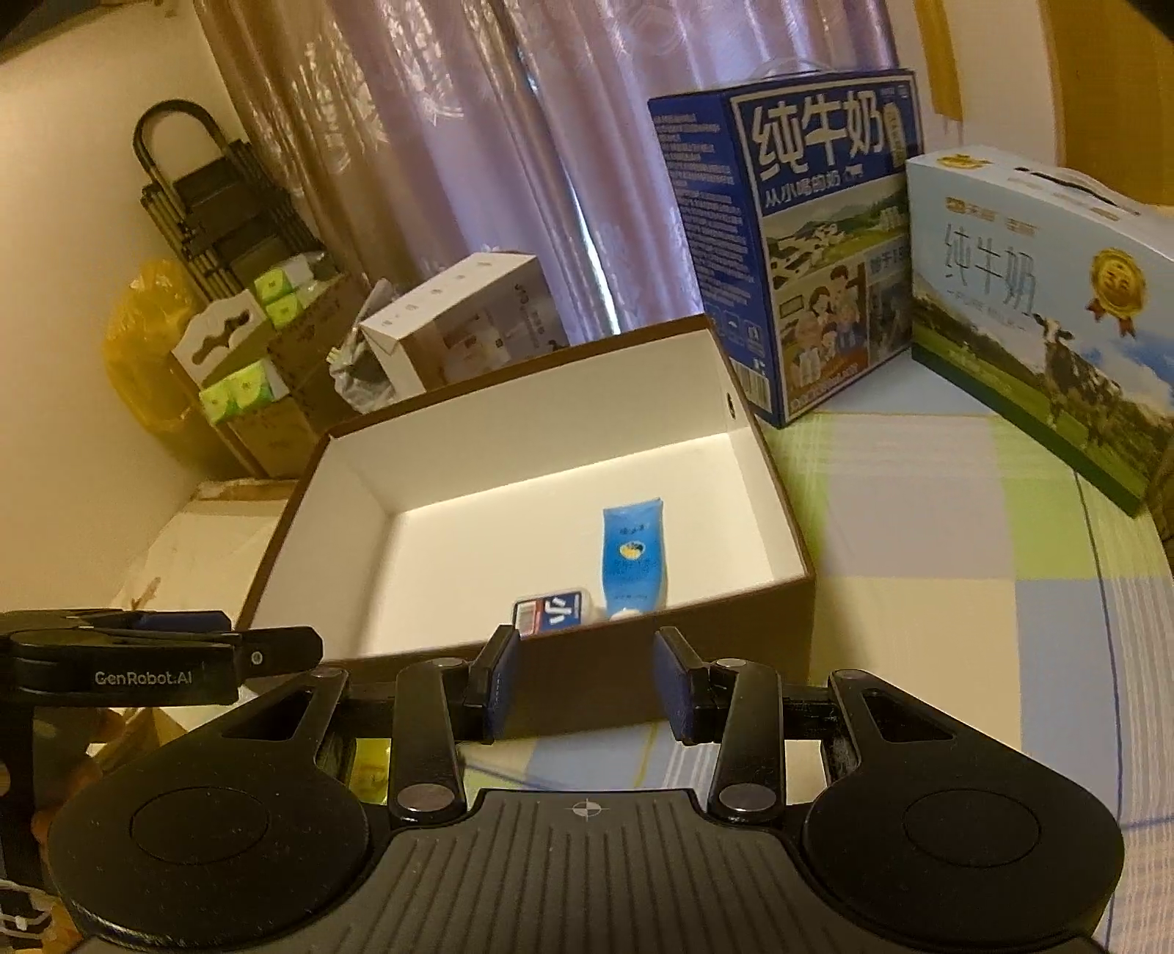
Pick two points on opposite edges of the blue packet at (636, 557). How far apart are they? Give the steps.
Actual size: about 4.4 cm
Opposite edges: (603, 559), (663, 557)
Size in pixels = sqrt((663 - 603)^2 + (559 - 557)^2) = 60 px
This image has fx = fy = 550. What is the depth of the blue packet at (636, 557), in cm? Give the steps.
Distance = focal length * actual size / size in pixels = 550 * 4.4 / 60 = 40.3 cm
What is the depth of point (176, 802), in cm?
4.5
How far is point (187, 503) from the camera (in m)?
1.406
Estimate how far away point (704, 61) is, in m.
0.923
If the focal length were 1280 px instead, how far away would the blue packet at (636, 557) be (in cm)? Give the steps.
Distance = focal length * actual size / size in pixels = 1280 * 4.4 / 60 = 93.9 cm
